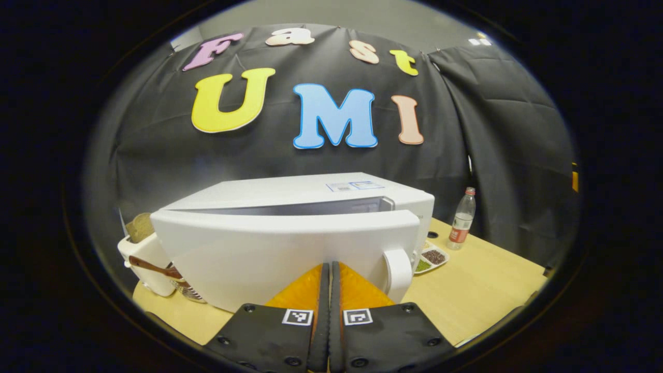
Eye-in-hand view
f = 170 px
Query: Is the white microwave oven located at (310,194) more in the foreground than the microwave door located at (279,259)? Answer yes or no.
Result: no
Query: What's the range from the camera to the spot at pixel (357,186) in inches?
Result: 10.9 inches
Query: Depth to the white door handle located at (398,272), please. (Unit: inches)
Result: 5.0 inches
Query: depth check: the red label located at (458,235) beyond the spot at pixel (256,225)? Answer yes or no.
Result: yes
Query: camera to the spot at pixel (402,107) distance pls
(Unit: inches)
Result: 27.5 inches
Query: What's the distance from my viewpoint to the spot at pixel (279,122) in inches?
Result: 21.9 inches
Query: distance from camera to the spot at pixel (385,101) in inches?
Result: 26.4 inches
